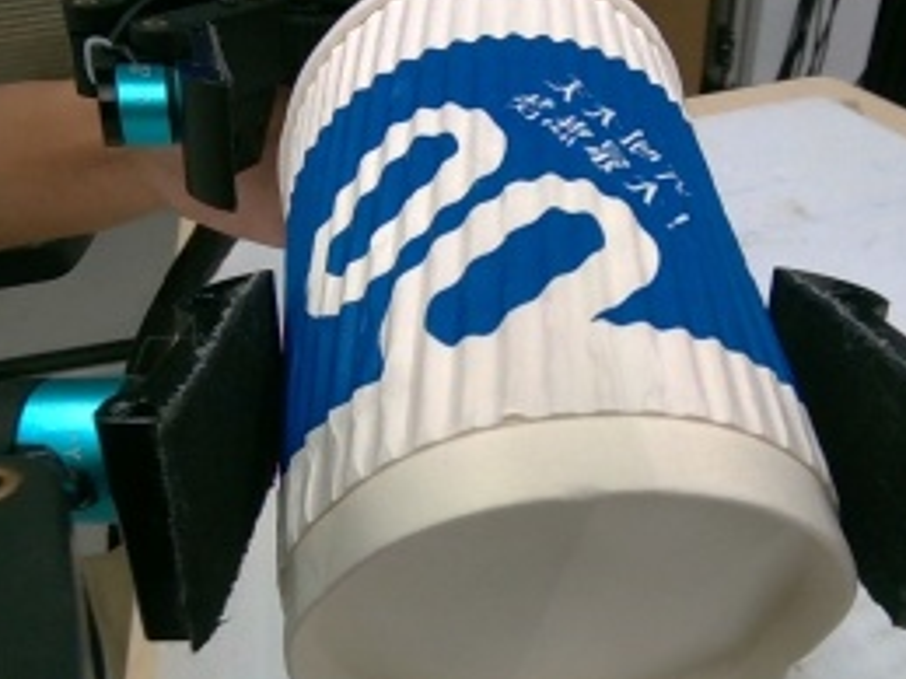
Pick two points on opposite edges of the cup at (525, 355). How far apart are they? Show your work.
Actual span ~ 5.7 cm
Edge pixels: (287, 421), (756, 293)
Span in pixels = sqrt((756 - 287)**2 + (421 - 293)**2) = 486 px
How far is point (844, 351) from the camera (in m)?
0.091
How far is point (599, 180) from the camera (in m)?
0.090
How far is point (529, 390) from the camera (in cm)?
7.2
